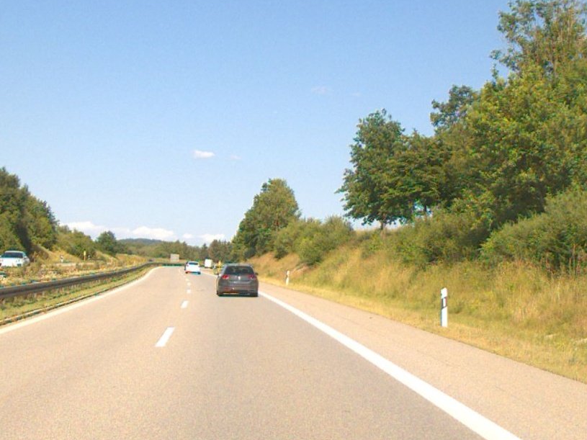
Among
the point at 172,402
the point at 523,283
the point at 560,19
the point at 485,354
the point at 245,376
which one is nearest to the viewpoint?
the point at 172,402

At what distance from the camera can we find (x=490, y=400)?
1286cm

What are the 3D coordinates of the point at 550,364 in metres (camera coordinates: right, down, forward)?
(3.84, 2.07, 17.45)

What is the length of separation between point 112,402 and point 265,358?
5962mm

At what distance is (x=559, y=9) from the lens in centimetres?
7602

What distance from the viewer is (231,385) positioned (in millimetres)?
14185

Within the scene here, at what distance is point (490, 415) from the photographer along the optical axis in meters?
11.6

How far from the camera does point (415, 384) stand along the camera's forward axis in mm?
14399

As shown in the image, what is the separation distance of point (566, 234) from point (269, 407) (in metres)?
25.3

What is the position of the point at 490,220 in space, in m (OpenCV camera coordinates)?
(7.95, 0.02, 47.27)

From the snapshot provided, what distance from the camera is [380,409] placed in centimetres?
1205

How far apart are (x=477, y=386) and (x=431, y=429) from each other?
3892 mm

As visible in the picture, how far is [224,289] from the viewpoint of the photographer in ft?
164

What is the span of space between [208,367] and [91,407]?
4.59m

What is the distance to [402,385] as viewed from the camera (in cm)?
1441

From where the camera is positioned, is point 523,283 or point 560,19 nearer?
point 523,283

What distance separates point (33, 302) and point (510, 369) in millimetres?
21585

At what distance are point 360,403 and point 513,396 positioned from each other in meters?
1.97

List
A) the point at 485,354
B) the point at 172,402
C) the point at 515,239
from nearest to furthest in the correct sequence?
the point at 172,402 < the point at 485,354 < the point at 515,239

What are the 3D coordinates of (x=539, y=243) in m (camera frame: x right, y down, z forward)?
(8.23, 0.74, 39.19)

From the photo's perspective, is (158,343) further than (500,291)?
No

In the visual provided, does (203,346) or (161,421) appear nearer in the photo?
(161,421)

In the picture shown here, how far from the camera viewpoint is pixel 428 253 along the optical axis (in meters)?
56.3
